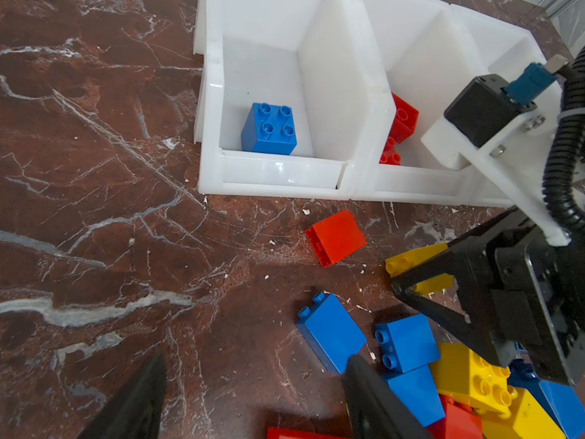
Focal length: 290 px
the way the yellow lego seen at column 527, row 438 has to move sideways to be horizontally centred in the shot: left.
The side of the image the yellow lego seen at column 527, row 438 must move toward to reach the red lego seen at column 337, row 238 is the left.
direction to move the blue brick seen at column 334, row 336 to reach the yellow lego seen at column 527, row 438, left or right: right
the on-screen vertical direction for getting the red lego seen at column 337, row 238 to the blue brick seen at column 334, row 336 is down
